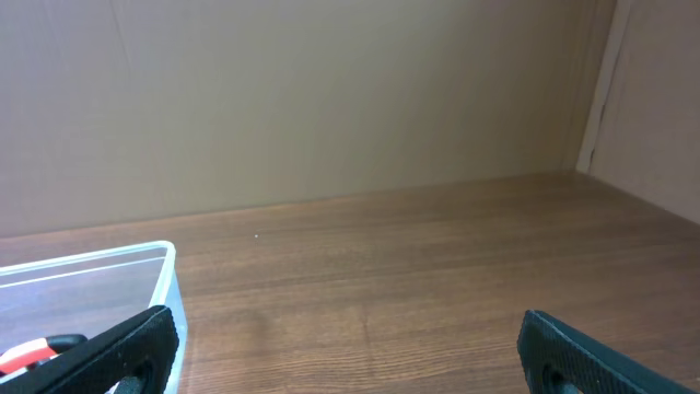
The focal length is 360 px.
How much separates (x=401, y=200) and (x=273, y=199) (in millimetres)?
226

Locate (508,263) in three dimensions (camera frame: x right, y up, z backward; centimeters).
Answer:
(19.8, -8.3, -43.4)

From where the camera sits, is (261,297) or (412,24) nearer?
(261,297)

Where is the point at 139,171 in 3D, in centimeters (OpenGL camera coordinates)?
(-34.0, 4.0, -57.9)

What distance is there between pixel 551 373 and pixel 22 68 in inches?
27.10

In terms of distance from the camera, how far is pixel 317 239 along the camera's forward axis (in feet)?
1.688

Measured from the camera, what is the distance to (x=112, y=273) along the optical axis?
0.327 meters

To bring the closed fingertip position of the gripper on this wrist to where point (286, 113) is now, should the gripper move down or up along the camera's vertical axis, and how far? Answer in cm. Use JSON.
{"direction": "up", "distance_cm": 16.8}

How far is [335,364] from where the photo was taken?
0.316 m

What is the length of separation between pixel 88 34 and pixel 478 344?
2.049 ft

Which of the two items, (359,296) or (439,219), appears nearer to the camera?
(359,296)

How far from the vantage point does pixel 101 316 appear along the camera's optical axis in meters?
0.345

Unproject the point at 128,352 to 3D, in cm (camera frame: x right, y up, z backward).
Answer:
(-4.7, -3.4, -7.5)

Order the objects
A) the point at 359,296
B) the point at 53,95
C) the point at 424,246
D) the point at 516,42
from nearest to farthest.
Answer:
the point at 359,296, the point at 424,246, the point at 53,95, the point at 516,42

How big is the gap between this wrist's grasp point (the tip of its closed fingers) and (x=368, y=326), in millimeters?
278

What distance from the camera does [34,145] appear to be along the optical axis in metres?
0.540

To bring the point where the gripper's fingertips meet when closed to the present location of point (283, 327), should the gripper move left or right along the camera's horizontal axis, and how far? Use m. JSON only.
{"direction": "left", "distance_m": 0.064}

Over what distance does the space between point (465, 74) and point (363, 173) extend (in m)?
0.237

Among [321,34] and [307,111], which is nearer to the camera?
[321,34]

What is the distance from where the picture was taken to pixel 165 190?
600mm

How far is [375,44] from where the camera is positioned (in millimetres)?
549

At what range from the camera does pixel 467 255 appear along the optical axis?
454 mm

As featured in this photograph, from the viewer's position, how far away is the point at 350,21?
53.0 cm

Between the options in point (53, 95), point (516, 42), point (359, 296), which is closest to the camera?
point (359, 296)

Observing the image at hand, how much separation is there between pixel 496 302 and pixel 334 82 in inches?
15.43

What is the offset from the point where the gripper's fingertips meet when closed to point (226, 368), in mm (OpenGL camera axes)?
(-108, -121, -225)

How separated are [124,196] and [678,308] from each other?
0.754 meters
